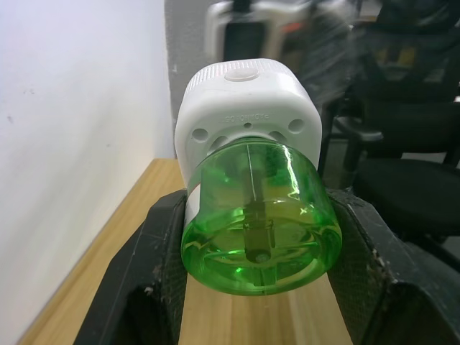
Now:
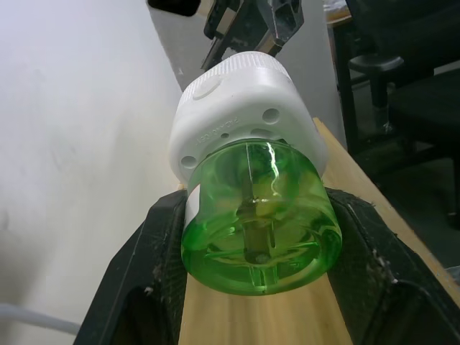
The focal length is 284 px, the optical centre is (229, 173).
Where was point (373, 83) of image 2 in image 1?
[350, 147]
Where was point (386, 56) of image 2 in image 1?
[368, 126]
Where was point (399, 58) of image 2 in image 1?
[379, 133]
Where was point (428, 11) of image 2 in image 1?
[414, 101]
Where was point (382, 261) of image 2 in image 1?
on the gripper
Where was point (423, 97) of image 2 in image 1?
[388, 175]
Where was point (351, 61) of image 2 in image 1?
[337, 119]
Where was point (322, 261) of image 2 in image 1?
on the gripper
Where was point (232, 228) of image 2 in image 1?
moved
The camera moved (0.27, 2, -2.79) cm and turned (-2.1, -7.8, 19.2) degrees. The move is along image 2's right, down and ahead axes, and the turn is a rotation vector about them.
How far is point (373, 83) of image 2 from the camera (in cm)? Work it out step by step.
In image 1: (350, 147)
Lens distortion: small
Corrected for the turn = (350, 147) rotated by (2.1, 7.8, -19.2) degrees = (380, 86)
Parallax in x = 380 - 373 = 7 px, too small to triangulate
Estimated depth ≈ 88.3 cm
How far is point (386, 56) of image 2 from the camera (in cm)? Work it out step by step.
In image 1: (368, 126)
Lens distortion: small
Corrected for the turn = (368, 126) rotated by (2.1, 7.8, -19.2) degrees = (393, 58)
Parallax in x = 393 - 386 = 7 px, too small to triangulate
Estimated depth ≈ 87.7 cm
